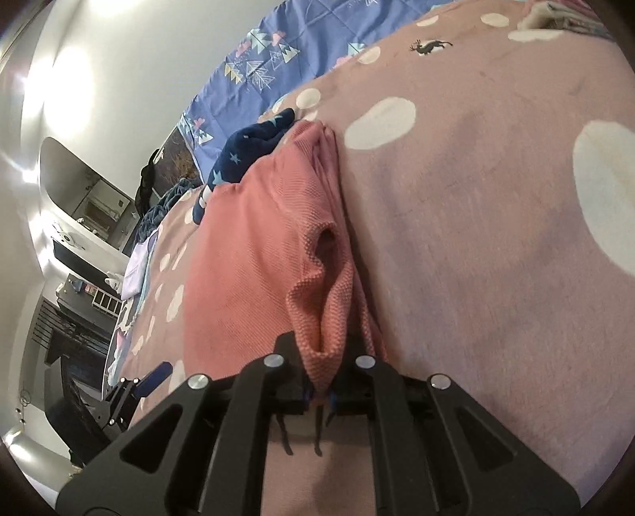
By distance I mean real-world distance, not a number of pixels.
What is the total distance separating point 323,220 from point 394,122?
0.10 meters

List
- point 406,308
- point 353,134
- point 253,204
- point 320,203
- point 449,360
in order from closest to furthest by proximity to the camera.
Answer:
point 449,360 → point 406,308 → point 320,203 → point 353,134 → point 253,204

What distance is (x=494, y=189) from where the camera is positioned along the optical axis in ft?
0.28

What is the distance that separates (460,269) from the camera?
85 mm

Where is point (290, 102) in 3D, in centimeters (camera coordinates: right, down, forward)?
(-7.7, -40.6, 57.4)

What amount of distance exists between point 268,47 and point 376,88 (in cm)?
92.3

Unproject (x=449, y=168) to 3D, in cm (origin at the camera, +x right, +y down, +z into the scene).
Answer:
(6.7, -4.3, 10.7)

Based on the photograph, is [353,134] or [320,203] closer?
[320,203]

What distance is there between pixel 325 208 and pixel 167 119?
1.59m

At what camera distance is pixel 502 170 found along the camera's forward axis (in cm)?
8.3

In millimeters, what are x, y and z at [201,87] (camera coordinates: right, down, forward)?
(-641, -900, 995)

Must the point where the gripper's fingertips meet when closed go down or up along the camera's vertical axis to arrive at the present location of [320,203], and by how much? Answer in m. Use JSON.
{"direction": "up", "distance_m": 0.062}

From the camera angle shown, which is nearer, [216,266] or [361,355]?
[361,355]

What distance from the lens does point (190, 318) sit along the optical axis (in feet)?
0.58

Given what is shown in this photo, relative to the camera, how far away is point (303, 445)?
9.7cm

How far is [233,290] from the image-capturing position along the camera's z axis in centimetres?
15.9

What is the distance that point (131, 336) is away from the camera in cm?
60.7

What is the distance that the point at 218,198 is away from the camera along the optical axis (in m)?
0.30

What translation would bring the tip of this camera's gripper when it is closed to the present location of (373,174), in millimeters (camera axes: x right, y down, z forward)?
(33, -84, 14)

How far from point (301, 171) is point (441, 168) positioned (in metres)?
0.08

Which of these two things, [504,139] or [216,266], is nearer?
[504,139]

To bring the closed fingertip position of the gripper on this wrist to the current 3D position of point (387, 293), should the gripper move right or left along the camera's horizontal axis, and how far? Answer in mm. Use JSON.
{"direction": "right", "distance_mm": 29}

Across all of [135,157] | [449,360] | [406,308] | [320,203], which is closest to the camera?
[449,360]

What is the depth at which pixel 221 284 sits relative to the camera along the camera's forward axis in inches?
6.74

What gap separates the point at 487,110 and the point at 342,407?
0.16m

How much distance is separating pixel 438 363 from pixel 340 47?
1.03 meters

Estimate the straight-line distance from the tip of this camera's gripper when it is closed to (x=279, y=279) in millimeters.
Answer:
33
